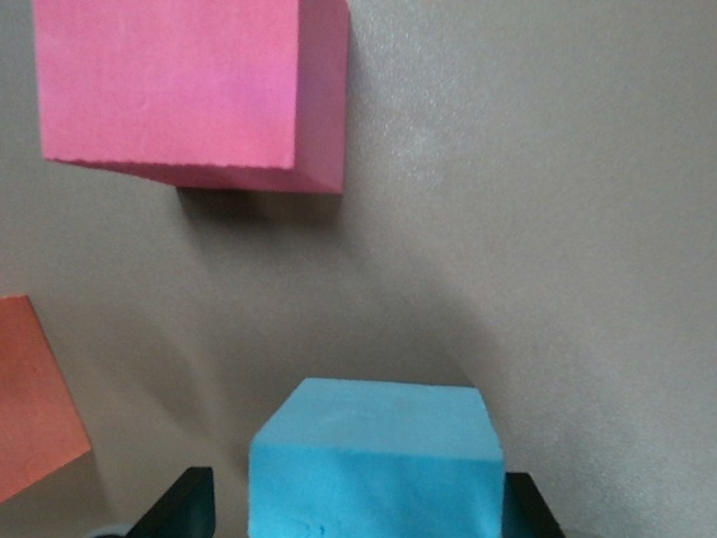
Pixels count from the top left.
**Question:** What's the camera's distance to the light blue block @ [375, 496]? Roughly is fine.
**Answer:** Maybe 117 millimeters.

